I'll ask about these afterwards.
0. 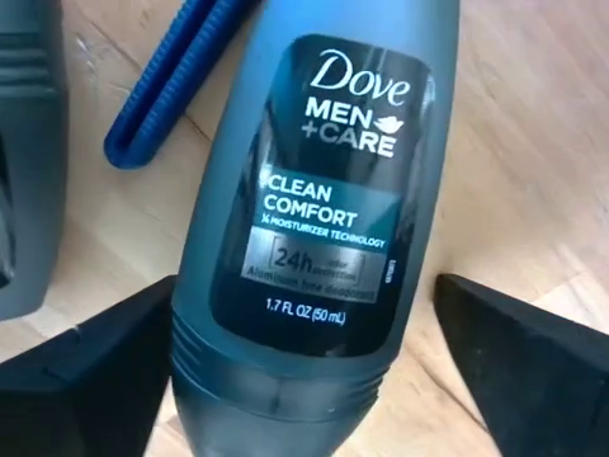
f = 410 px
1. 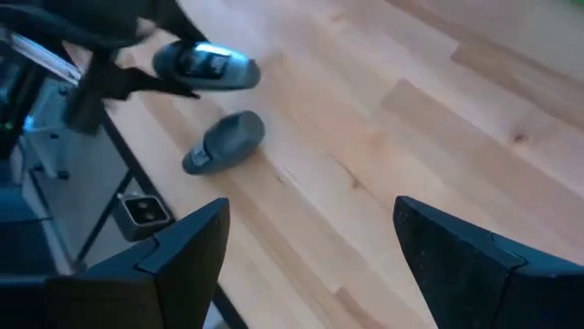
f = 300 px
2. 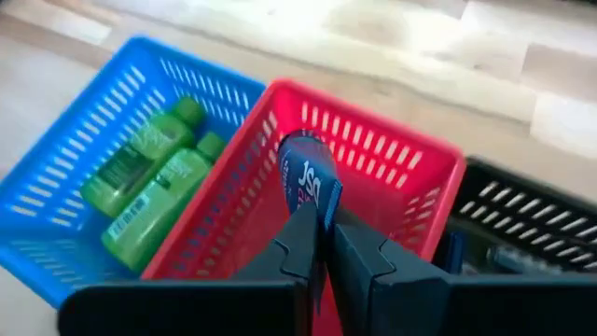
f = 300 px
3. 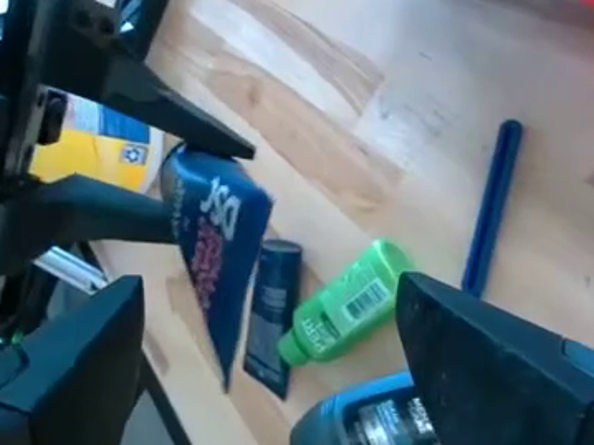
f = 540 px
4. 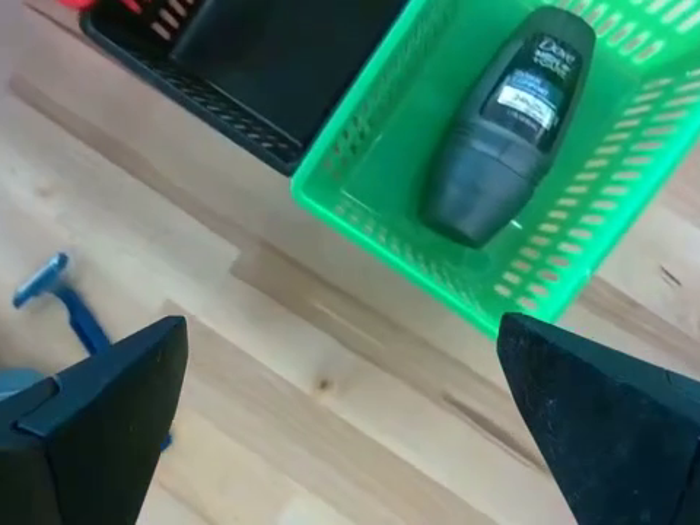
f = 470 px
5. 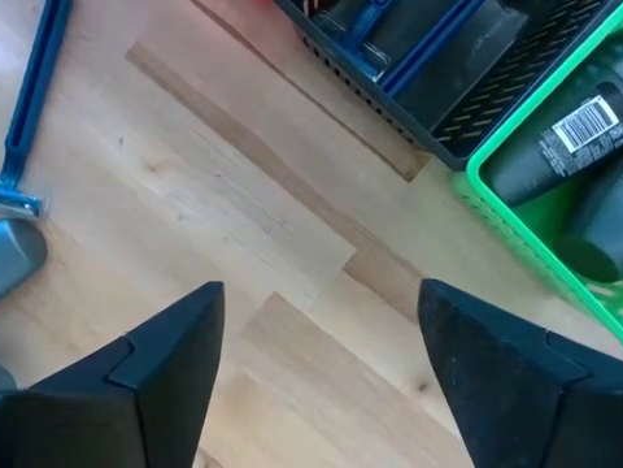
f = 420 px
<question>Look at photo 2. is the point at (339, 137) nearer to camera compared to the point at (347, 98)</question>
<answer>yes</answer>
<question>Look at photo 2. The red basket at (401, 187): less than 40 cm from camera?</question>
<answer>yes</answer>
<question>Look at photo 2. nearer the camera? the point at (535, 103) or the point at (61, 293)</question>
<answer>the point at (61, 293)</answer>
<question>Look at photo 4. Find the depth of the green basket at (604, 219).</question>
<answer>19.1 cm</answer>
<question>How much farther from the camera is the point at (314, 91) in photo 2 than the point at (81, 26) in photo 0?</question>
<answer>8.7 cm</answer>
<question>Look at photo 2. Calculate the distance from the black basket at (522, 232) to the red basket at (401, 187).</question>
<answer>7.1 cm</answer>
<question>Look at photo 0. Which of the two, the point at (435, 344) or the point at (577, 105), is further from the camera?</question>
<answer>the point at (435, 344)</answer>
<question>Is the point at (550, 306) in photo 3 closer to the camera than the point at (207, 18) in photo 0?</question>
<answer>no</answer>
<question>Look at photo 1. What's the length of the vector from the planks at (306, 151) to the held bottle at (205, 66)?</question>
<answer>11.6 cm</answer>
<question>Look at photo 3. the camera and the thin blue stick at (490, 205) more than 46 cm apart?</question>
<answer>no</answer>
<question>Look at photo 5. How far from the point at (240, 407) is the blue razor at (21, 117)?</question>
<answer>18.3 cm</answer>
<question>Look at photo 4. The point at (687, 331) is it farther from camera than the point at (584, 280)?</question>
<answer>yes</answer>
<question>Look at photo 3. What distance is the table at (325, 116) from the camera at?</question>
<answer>36.3 cm</answer>
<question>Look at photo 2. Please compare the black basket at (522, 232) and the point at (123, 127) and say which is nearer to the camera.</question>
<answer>the black basket at (522, 232)</answer>
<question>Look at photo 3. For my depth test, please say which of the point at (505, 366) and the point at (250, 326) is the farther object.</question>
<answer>the point at (250, 326)</answer>
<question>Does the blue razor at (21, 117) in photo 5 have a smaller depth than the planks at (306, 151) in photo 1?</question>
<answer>yes</answer>
